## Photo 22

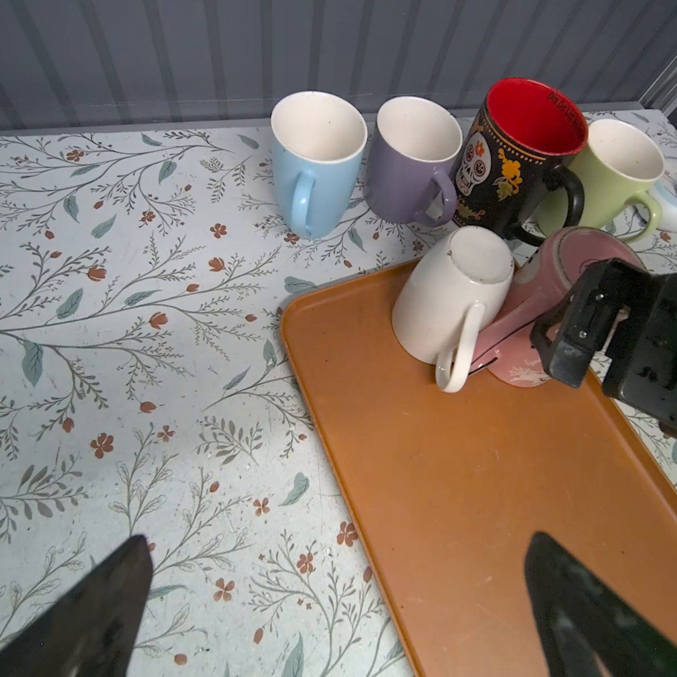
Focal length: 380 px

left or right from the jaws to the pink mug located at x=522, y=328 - Right
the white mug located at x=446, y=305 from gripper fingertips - 230 millimeters
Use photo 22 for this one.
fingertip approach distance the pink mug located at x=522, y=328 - 206 millimeters
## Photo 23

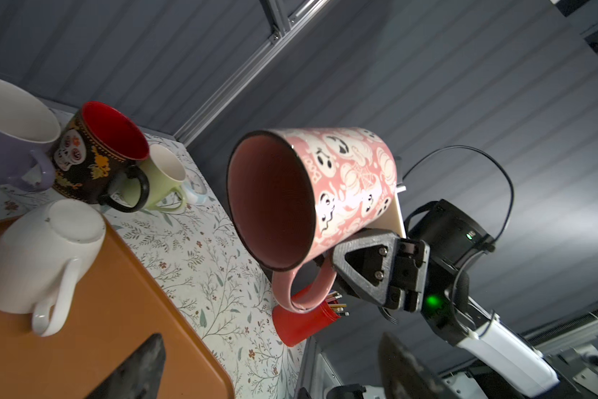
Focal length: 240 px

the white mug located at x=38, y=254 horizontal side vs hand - Left
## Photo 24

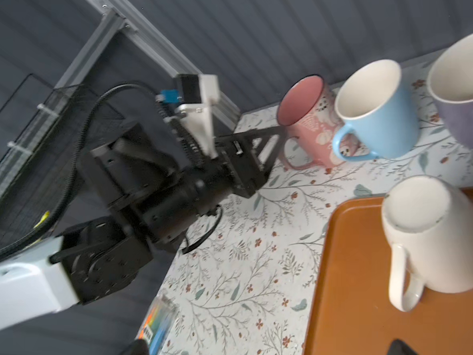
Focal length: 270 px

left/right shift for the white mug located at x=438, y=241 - Right: 135 millimeters
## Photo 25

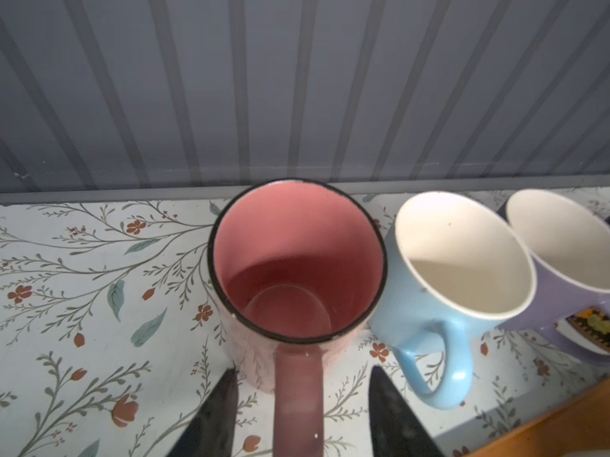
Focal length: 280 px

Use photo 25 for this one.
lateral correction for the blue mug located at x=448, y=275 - Right
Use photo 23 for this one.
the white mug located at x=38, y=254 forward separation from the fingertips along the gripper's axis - 121 millimeters
